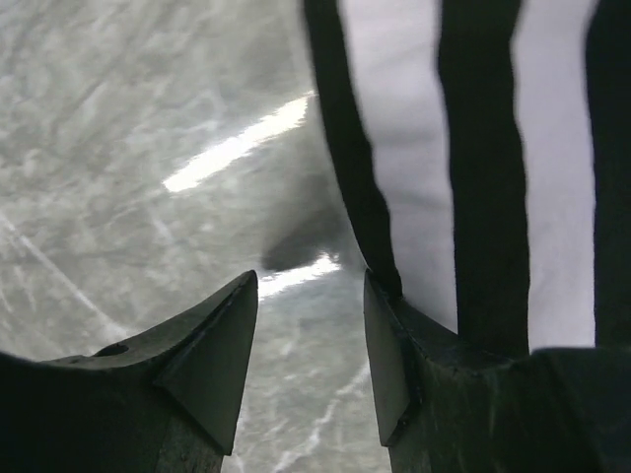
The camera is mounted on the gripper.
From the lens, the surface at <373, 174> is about 13 cm away.
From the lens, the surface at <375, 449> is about 19 cm away.
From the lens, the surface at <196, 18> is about 12 cm away.
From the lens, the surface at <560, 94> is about 11 cm away.
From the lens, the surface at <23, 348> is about 21 cm away.
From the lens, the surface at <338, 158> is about 13 cm away.
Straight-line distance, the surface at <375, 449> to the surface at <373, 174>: 14 cm.
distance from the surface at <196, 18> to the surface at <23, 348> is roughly 20 cm
